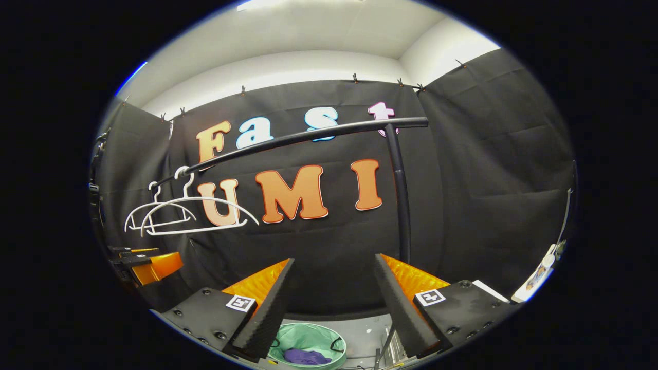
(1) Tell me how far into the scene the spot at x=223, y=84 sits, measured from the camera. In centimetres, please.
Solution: 90.6cm, roughly.
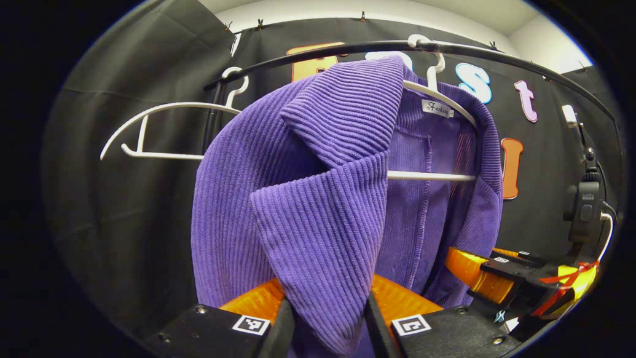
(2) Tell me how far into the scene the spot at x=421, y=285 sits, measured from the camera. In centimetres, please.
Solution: 19.3cm, roughly.
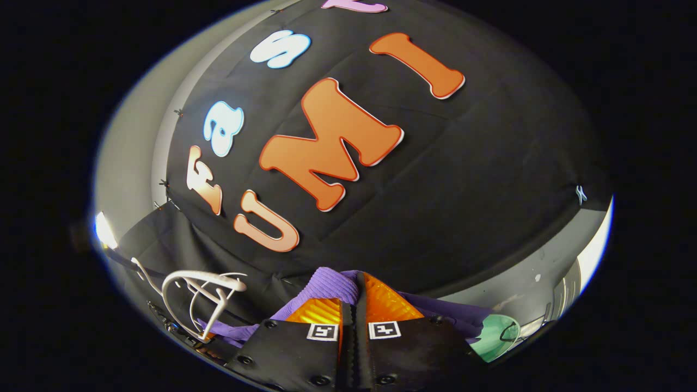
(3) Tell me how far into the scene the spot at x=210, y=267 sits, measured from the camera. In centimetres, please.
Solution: 74.0cm, roughly.
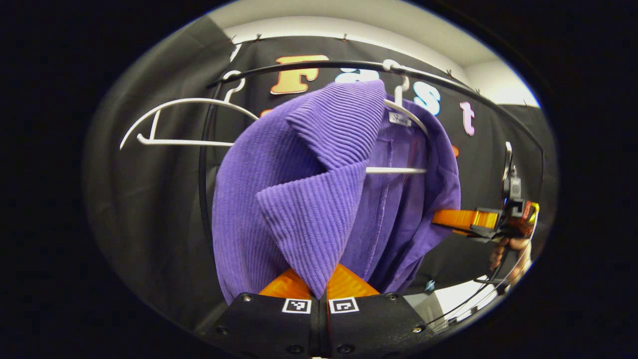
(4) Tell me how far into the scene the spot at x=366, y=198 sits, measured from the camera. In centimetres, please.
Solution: 19.2cm, roughly.
